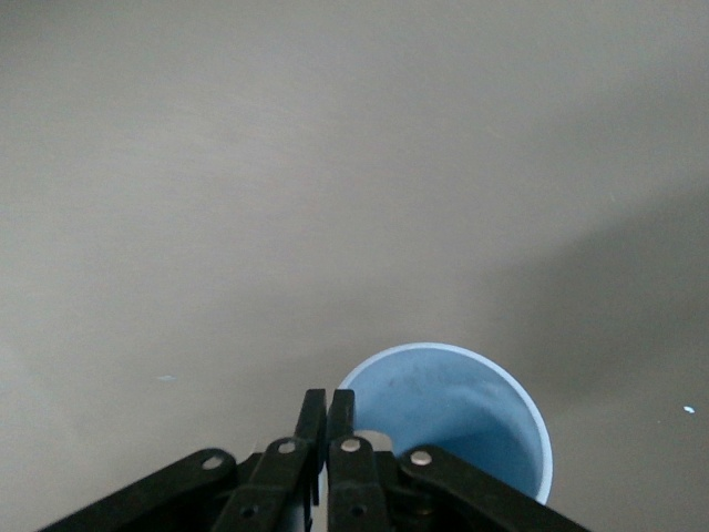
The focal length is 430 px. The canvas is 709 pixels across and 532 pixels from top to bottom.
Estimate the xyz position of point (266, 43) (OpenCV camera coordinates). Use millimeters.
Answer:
(-59, -145, 273)

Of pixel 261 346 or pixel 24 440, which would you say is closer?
pixel 261 346

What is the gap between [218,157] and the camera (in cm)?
30.4

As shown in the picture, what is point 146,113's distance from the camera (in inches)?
11.98

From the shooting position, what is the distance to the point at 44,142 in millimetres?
328

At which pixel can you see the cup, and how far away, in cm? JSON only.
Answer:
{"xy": [465, 416], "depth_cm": 17.8}

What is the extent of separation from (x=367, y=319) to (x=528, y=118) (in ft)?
0.568

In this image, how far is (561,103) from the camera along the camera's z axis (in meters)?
0.251

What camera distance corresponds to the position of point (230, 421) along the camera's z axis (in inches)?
15.08

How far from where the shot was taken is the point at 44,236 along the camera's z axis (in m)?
0.357

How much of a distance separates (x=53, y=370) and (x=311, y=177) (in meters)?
0.324

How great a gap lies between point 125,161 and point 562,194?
308 millimetres

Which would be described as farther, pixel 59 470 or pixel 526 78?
pixel 59 470

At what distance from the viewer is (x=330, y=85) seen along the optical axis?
27.3 centimetres

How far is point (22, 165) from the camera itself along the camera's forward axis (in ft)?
1.109

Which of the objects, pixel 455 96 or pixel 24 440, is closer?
pixel 455 96

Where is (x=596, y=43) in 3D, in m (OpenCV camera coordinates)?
(0.133, -0.127, 0.238)

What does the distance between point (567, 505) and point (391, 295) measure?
0.739ft
